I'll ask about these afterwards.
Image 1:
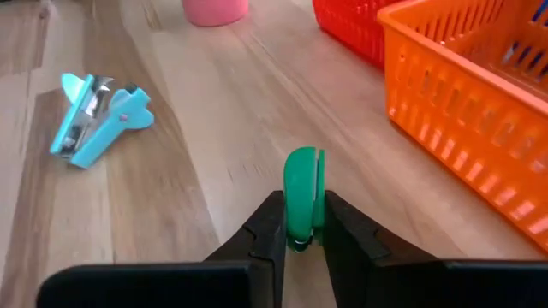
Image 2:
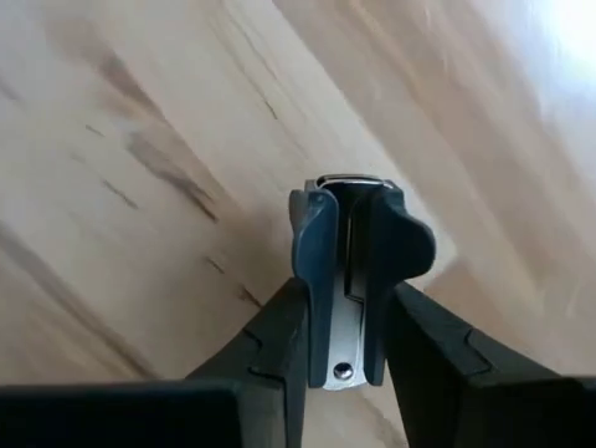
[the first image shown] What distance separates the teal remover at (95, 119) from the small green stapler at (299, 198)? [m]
0.129 m
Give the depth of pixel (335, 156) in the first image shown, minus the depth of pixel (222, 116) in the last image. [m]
0.034 m
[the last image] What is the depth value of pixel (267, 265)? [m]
0.113 m
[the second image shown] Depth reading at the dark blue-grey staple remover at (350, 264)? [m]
0.092 m
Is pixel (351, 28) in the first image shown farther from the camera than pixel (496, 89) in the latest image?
Yes
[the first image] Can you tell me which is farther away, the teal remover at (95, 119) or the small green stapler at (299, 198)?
The teal remover
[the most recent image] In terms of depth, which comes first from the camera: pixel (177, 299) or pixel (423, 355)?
Pixel (423, 355)
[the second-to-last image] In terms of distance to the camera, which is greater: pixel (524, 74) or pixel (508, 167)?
Pixel (524, 74)
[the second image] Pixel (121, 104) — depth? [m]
0.107 m
